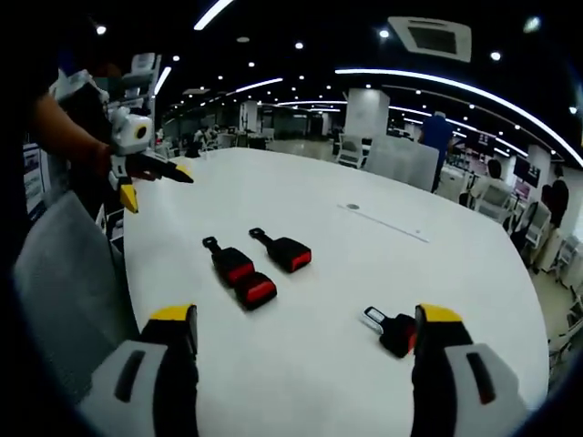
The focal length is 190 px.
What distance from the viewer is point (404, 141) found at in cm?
95.0

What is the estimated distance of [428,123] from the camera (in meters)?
1.70

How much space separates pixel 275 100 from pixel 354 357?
7.12m

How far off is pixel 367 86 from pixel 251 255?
5.86 m

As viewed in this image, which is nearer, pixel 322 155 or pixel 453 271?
pixel 453 271

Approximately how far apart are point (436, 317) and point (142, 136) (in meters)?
0.43

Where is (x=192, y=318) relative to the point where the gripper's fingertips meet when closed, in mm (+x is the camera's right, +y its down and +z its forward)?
(-66, -6, -34)

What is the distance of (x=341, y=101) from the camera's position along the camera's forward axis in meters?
5.24

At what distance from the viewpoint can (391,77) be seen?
3.36 m

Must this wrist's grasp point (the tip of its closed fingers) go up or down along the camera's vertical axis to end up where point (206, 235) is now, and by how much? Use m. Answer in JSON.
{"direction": "up", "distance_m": 0.038}

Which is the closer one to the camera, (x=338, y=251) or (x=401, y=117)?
(x=338, y=251)

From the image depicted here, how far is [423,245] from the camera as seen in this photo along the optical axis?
406mm

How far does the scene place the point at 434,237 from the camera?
446mm

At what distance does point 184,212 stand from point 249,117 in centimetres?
631.6

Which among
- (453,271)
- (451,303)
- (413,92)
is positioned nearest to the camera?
(451,303)

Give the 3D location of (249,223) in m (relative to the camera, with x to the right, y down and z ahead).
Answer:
(-0.112, -0.002, 0.441)

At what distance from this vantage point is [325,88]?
5.00m

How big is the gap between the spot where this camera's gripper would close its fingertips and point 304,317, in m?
0.12

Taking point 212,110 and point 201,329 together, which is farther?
point 212,110

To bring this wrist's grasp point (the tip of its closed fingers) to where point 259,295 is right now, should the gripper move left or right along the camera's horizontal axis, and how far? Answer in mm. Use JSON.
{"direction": "left", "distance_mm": 54}

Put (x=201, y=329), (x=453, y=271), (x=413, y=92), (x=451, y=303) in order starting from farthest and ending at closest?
(x=413, y=92), (x=453, y=271), (x=451, y=303), (x=201, y=329)

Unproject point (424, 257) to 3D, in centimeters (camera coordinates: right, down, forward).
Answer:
(28.7, 7.4, 36.2)

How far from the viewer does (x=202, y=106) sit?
524.3cm

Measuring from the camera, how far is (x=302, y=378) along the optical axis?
0.518 feet

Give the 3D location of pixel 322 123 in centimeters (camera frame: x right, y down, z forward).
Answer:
(79.7, -327.1, 561.6)

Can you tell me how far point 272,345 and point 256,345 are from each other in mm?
19

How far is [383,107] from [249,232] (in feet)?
18.54
